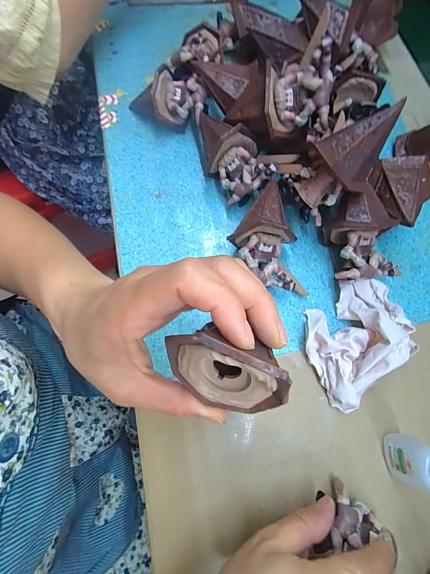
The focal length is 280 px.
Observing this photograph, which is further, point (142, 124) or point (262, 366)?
point (142, 124)

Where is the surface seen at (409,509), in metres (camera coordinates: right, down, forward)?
(0.164, 0.186, 0.234)

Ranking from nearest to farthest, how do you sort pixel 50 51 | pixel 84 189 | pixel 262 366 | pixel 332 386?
pixel 262 366 → pixel 332 386 → pixel 50 51 → pixel 84 189

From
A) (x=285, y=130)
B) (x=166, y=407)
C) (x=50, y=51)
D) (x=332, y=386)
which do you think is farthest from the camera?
(x=50, y=51)

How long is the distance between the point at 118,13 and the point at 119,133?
0.236 m

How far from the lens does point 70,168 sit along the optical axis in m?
0.511

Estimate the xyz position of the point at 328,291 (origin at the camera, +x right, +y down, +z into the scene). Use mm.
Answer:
(118, 5, 286)

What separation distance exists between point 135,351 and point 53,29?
36.1 centimetres

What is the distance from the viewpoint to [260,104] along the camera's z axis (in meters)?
0.246

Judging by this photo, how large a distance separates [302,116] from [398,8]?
27.5cm

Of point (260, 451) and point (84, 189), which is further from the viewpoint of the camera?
point (84, 189)

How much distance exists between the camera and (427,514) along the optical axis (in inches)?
9.20

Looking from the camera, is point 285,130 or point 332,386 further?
point 285,130

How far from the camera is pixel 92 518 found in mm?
323

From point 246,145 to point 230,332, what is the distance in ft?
0.778

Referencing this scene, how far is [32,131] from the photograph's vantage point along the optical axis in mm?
452

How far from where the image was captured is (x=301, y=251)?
0.298 meters

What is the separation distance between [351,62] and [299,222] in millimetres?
187

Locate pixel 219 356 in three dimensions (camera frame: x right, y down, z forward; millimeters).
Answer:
(2, 29, 115)

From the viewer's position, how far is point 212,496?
230mm

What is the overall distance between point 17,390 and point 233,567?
172mm

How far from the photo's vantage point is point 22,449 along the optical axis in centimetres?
19.2

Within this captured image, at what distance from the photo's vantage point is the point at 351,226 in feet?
0.805
